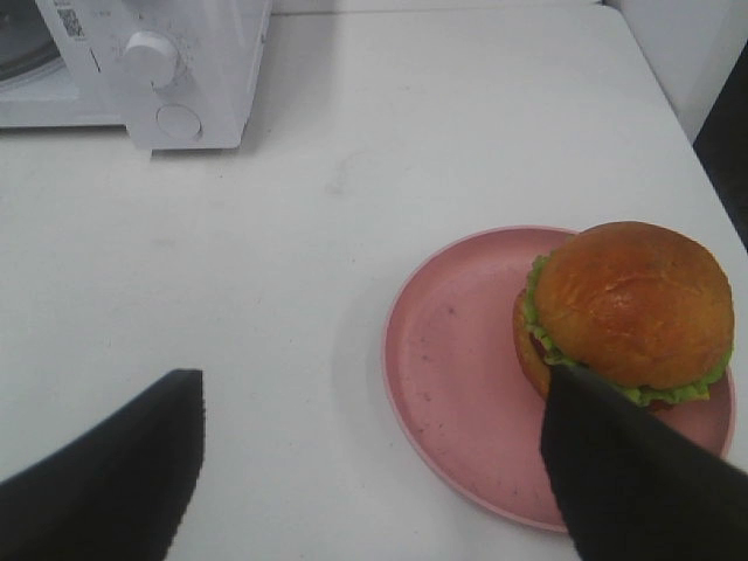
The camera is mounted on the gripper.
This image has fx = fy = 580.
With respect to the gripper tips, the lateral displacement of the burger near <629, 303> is 13 cm right.
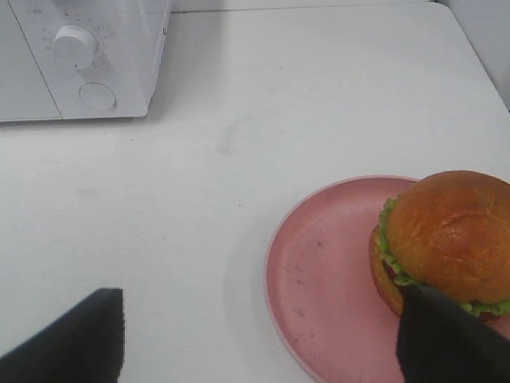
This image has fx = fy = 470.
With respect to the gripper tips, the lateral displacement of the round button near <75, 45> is 16 cm left.
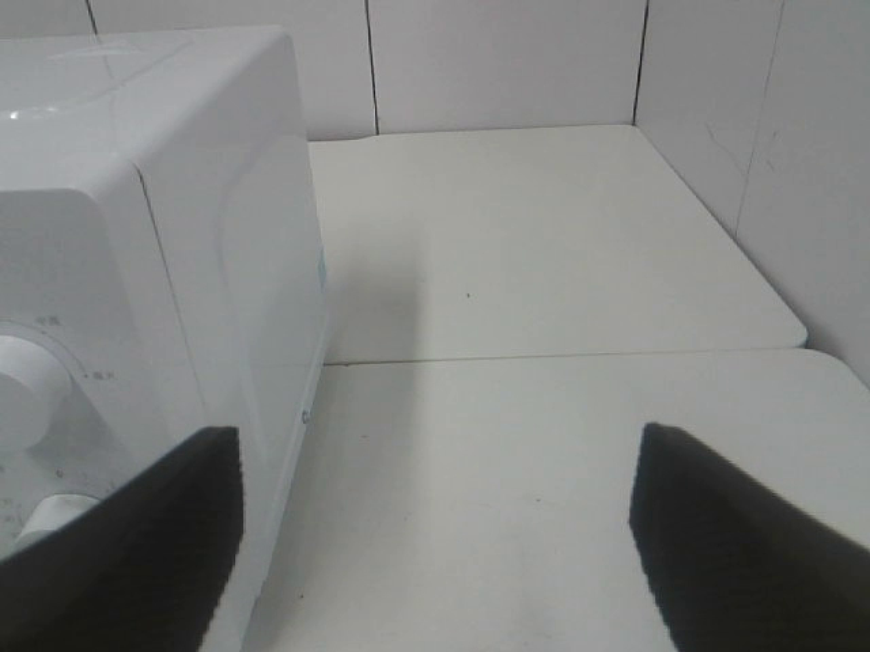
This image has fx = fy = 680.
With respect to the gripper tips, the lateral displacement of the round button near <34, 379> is 13 cm left.
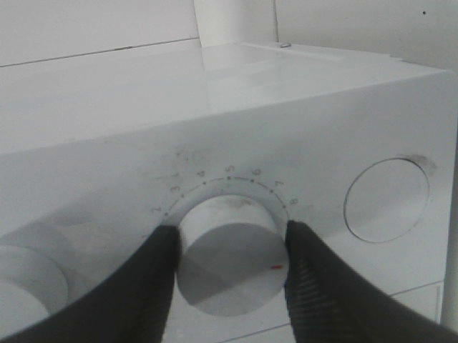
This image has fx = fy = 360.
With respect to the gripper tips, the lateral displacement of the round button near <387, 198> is 6 cm right.
